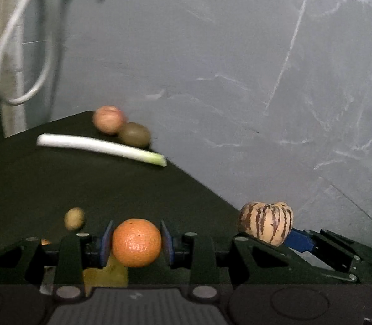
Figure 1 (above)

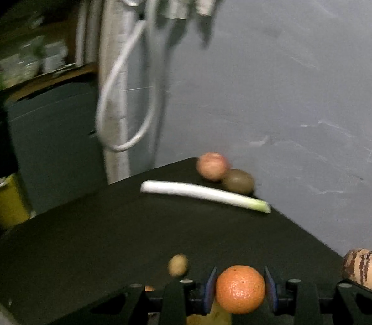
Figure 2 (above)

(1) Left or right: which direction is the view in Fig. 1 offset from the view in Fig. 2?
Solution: Right
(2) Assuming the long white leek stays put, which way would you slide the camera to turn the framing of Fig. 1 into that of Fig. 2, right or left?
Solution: Left
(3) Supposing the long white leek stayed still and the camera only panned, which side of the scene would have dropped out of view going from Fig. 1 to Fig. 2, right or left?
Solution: Right
